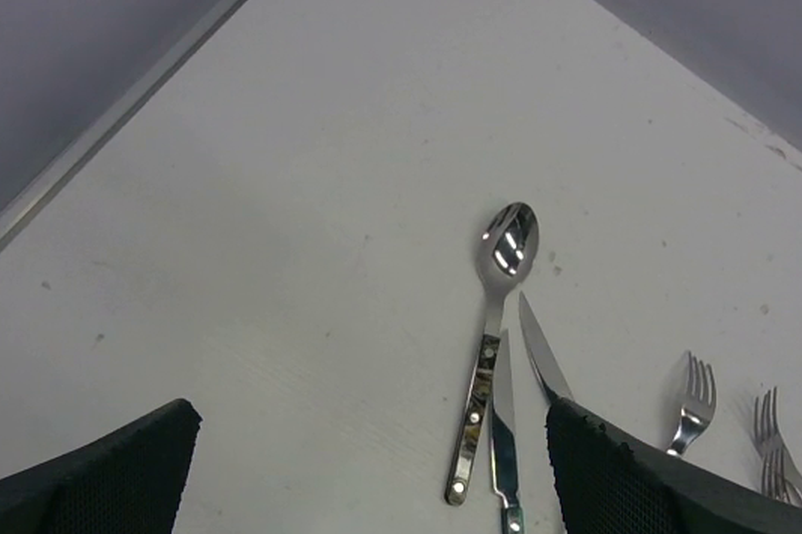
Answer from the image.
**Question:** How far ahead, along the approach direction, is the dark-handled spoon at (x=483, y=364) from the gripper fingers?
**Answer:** 0.174 m

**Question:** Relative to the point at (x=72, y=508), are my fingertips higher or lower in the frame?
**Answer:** Higher

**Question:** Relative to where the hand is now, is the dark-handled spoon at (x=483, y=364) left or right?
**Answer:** Right

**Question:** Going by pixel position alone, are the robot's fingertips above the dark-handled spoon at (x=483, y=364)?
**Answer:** No

